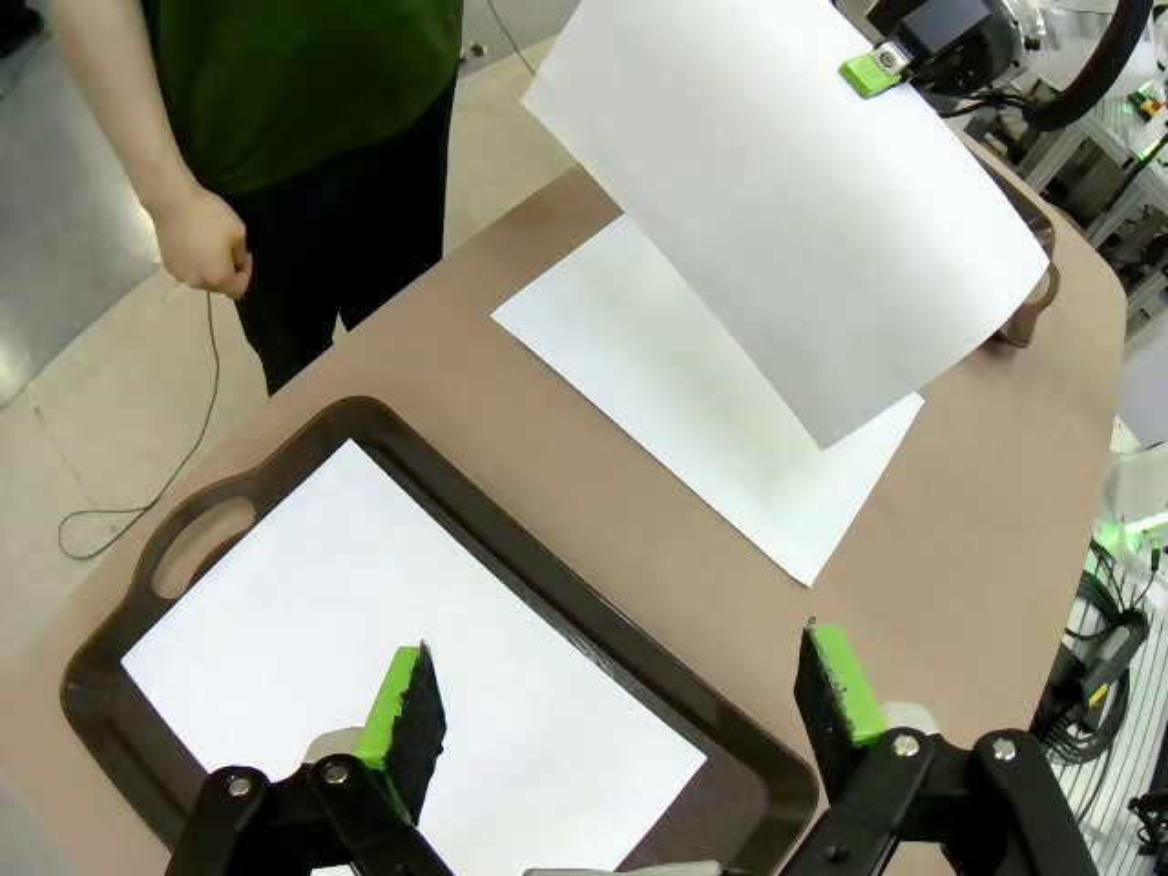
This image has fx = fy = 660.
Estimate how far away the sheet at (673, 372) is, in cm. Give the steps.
Actual span ≈ 30.0 cm
Edges: (531, 284), (867, 494)
Span in the image = √((867 - 531)² + (494 - 284)²) = 396 px
Depth = focal length × actual span / span in the image = 660 × 30.0 / 396 = 50.0 cm
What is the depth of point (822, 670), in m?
0.117
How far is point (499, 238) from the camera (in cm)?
50.2
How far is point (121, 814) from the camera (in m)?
0.283
